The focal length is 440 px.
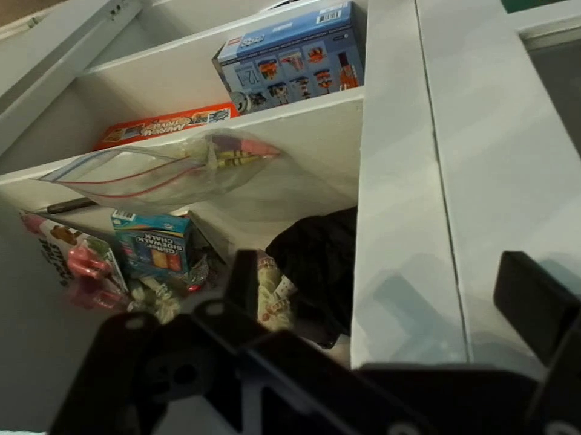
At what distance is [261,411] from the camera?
0.10 m

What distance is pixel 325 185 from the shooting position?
1.522ft

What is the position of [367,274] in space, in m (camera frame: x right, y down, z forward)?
(0.037, 0.028, 0.213)

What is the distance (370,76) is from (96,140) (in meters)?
0.60

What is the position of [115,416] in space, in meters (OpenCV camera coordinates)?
(-0.031, 0.036, 0.080)

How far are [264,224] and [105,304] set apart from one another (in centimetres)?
26.6

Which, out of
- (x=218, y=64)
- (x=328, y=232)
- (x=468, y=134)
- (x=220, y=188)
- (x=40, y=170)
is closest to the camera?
(x=468, y=134)

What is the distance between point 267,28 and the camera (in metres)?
0.63

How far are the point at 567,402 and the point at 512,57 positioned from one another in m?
0.28

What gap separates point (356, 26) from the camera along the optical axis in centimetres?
58.3

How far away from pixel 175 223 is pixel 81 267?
0.15 meters

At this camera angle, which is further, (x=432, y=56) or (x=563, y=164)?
(x=432, y=56)

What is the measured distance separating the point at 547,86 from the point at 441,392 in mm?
343

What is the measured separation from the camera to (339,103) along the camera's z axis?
0.39 m

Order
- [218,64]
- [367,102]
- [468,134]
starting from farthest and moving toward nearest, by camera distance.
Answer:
[218,64], [367,102], [468,134]

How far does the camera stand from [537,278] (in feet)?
0.44

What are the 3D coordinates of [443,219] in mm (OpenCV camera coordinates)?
(75, 1, 219)

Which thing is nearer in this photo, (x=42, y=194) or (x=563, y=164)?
(x=563, y=164)

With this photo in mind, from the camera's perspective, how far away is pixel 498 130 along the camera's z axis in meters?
0.25

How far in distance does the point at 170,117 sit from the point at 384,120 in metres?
0.55

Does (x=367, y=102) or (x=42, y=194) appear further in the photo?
(x=42, y=194)

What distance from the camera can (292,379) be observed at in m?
0.08

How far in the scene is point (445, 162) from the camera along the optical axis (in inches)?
9.68
